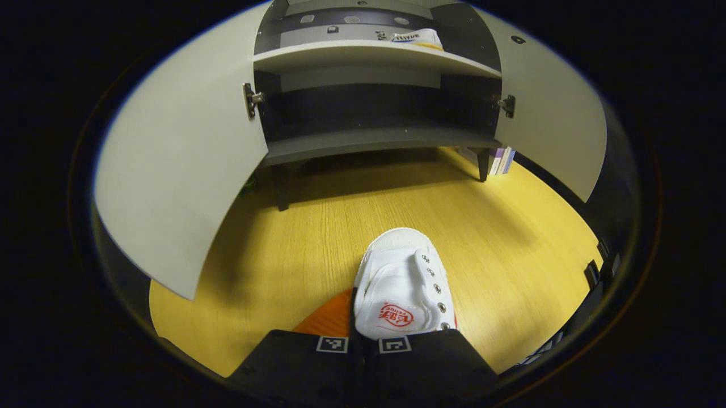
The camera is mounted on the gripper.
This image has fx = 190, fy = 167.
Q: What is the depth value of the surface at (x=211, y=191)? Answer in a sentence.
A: That's 0.110 meters.
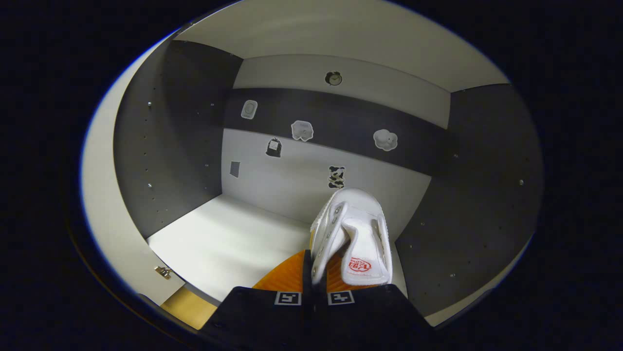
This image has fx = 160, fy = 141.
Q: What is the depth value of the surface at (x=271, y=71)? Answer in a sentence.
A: That's 0.253 meters.
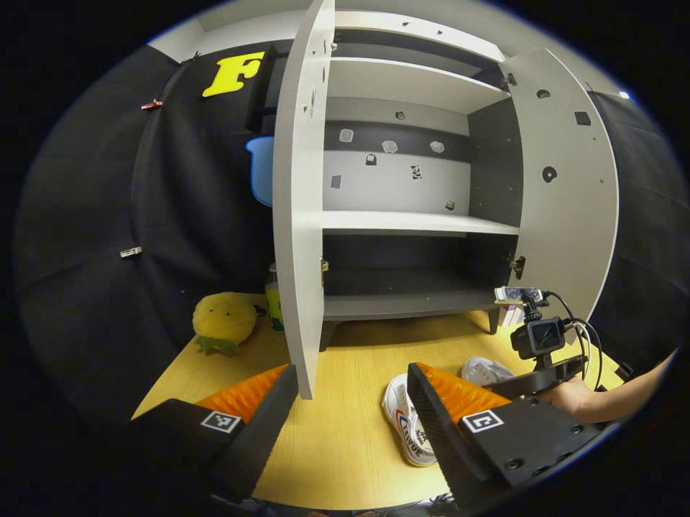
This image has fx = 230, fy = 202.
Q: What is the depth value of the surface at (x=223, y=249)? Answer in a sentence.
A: That's 0.778 meters.
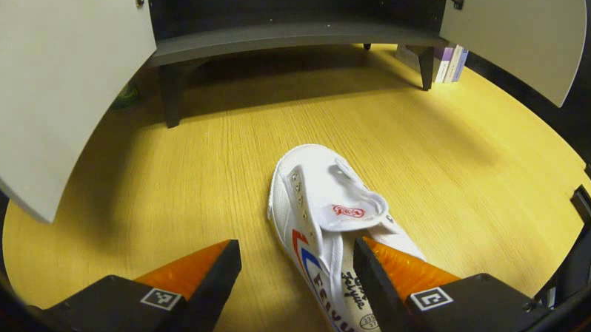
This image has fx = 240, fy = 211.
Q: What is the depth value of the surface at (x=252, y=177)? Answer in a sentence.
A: That's 0.252 meters.
